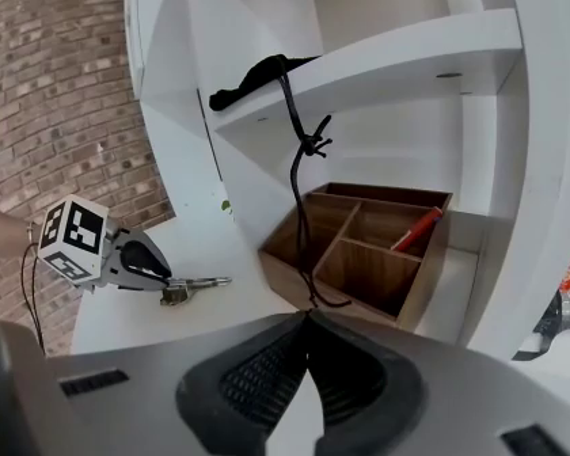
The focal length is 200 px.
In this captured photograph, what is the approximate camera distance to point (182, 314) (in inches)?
11.91

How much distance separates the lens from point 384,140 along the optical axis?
14.35 inches

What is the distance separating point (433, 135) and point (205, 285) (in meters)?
0.488

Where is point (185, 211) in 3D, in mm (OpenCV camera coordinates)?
(-424, -67, 841)

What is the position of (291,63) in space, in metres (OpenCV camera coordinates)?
(0.001, -0.102, 0.105)

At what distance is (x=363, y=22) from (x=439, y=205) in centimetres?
38.2

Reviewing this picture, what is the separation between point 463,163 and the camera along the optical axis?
265 mm

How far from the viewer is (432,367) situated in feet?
0.169

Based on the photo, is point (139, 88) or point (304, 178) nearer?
point (304, 178)

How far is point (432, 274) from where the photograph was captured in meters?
0.176

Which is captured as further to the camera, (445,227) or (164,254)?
(164,254)

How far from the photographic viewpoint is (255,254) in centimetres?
28.6

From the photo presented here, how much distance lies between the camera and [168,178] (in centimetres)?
76.9

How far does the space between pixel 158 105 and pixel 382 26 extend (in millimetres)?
791

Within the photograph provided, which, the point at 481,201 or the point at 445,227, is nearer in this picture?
the point at 445,227

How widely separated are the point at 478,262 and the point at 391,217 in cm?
15.7

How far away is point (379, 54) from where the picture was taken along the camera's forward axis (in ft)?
0.212
